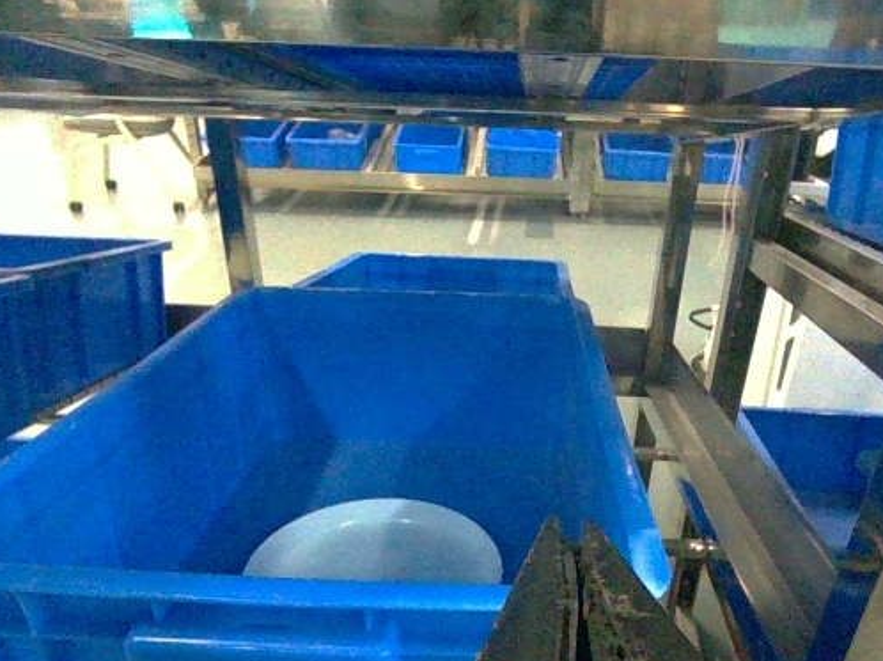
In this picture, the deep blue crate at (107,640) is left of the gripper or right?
left
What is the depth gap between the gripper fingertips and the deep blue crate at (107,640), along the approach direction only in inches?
4.4
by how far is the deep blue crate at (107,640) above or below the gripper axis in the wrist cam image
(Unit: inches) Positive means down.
+6.2
